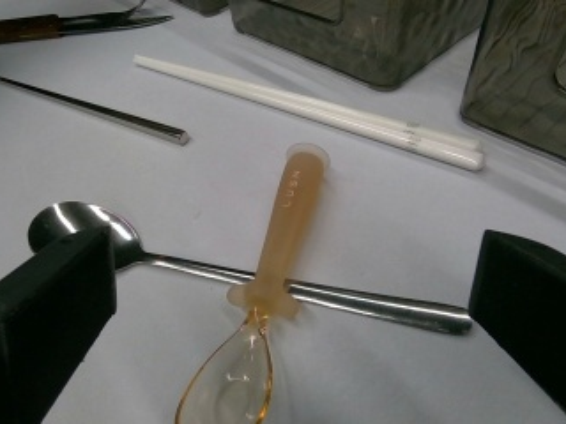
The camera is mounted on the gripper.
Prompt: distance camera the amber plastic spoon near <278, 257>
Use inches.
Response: Depth: 6.0 in.

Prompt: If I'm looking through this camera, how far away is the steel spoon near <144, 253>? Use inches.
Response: 6.6 in, roughly.

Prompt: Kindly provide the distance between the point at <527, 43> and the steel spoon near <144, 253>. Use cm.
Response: That's roughly 18.3 cm.

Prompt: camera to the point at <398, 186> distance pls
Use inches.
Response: 7.1 in or so.

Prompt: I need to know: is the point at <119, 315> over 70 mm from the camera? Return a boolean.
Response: true

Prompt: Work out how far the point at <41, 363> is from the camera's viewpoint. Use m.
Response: The point at <41, 363> sits about 0.058 m away.

